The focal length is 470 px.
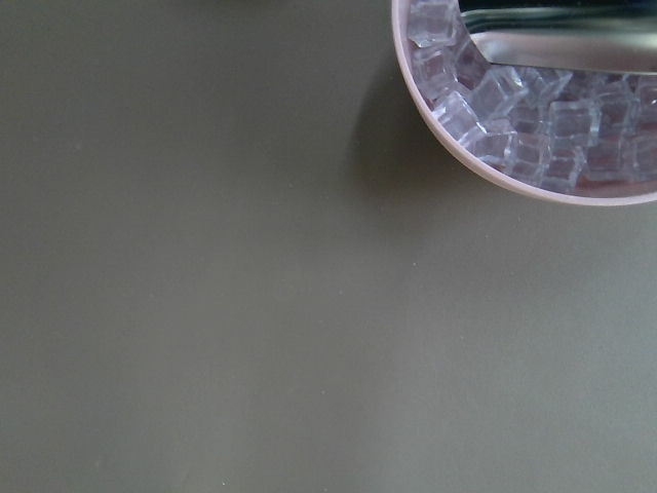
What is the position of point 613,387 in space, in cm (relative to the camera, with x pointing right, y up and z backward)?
(18.3, -9.2, -30.6)

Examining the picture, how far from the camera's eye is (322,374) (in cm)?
32.7

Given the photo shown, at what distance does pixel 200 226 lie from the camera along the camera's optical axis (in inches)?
13.49

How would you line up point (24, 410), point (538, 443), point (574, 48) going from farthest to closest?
1. point (24, 410)
2. point (538, 443)
3. point (574, 48)

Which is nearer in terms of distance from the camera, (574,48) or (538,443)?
(574,48)

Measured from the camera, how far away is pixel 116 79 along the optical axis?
35.7 centimetres

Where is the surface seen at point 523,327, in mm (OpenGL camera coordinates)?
(128, -54, -314)

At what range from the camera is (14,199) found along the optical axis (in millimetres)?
360

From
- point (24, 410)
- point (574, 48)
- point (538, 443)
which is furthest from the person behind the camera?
point (24, 410)

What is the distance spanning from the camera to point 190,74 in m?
0.35

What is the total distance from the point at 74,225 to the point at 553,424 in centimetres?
36.4

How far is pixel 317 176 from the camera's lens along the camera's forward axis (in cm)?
33.6

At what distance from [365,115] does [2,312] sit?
12.09 inches

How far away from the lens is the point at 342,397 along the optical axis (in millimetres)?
324

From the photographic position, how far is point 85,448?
1.122 ft

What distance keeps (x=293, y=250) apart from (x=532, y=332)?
170 mm

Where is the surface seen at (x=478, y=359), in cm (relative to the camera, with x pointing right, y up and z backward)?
(9.9, -7.7, -31.6)

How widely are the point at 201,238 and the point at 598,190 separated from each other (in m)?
0.26

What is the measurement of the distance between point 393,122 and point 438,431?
0.697 feet

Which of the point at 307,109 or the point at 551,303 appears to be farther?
the point at 307,109

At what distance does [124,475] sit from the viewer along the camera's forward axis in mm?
338

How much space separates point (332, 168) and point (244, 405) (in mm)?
176

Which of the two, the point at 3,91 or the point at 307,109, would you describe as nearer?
the point at 307,109
